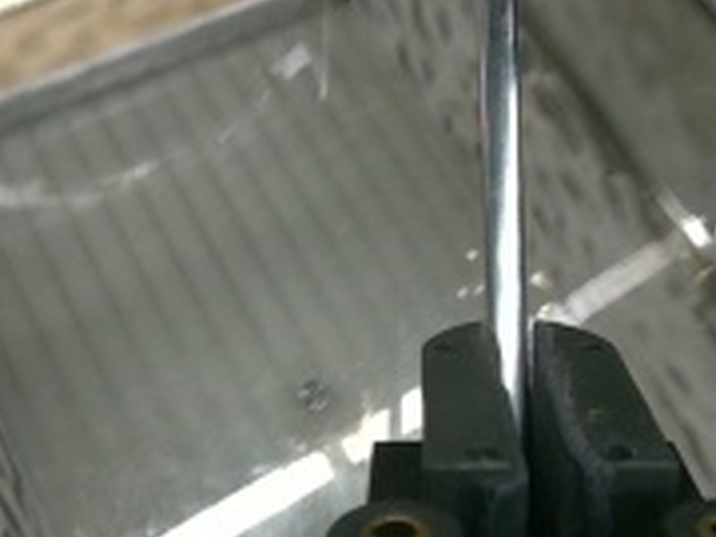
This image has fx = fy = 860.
How much distance separates the camera from pixel (x=45, y=359)?
A) 15.6 inches
B) 9.3 inches
C) 26.1 inches
D) 43.8 inches
B
What depth would a depth sensor at the camera report for pixel (x=53, y=352)?
A) 5.2 inches
B) 9.3 inches
B
Kindly provide the distance between pixel (x=316, y=479) and pixel (x=45, y=359).
A) 0.9 inches
B) 3.1 inches
C) 5.7 inches
D) 1.7 inches
B
what's the real distance pixel (x=196, y=89) to pixel (x=69, y=348)
A) 5.0 inches
B) 3.5 inches
B
How far into the scene is pixel (x=69, y=348), counting from the camera?
A) 17.5 inches
B) 5.0 inches
C) 9.4 inches
D) 2.7 inches
C
Estimate depth: pixel (x=670, y=161).
A) 20.0 inches
B) 9.2 inches
B
How far does pixel (x=710, y=204) lie from the point of view of this shot?
A) 18.4 inches
B) 4.2 inches
C) 38.2 inches
D) 8.8 inches
D
Tell me if pixel (x=316, y=479) is nearer to the camera than 6.1 inches.
A) No
B) Yes
A
